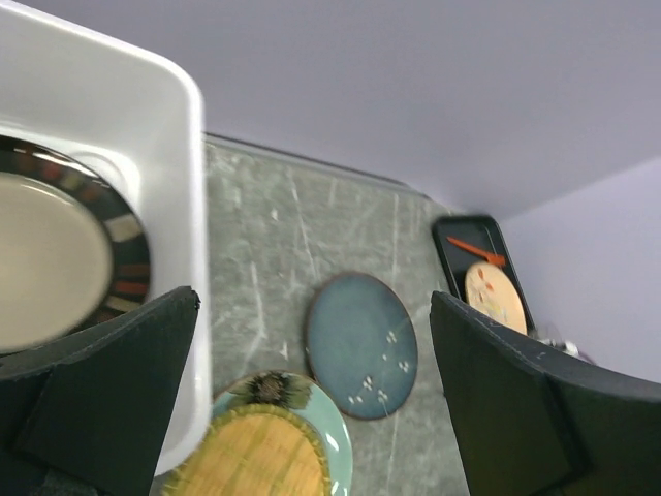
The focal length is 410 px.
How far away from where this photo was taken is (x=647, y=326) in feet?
2.47

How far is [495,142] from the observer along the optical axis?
0.69 m

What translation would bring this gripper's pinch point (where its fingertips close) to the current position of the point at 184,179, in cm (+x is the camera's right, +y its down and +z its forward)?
(-12.3, -8.1, 20.9)

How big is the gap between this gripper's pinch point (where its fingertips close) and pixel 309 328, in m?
0.42

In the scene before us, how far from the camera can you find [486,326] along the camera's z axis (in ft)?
0.35

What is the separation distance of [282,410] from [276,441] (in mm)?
31

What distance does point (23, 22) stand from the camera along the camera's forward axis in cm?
31.1

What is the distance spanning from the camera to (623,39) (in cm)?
49.3

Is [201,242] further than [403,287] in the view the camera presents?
No

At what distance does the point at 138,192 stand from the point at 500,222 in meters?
0.84

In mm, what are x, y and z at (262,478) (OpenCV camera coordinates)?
(-67, 230, 405)

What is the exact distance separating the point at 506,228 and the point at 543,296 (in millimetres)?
184

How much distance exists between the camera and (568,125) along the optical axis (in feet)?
2.15

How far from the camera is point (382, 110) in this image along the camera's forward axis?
22.95 inches

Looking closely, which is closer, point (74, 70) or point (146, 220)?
point (74, 70)

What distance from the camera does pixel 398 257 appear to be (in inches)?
28.81

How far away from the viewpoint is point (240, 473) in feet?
1.29

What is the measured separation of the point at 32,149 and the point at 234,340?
289mm

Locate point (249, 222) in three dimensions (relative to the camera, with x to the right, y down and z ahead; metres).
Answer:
(-0.112, -0.039, 0.569)

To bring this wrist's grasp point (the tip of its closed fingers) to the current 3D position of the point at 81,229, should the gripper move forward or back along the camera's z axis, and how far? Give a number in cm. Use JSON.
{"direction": "forward", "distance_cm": 22.1}

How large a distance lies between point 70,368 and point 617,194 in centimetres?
97.5

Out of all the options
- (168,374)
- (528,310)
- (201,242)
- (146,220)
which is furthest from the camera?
(528,310)

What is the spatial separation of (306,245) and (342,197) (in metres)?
0.13

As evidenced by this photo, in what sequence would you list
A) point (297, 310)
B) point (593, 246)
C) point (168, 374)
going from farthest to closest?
point (593, 246) > point (297, 310) > point (168, 374)

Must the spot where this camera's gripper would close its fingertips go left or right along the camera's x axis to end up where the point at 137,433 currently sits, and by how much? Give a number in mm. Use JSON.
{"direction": "left", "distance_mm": 44}

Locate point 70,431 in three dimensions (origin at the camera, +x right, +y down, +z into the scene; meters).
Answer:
(-0.050, 0.035, 0.078)

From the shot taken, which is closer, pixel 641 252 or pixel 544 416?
pixel 544 416
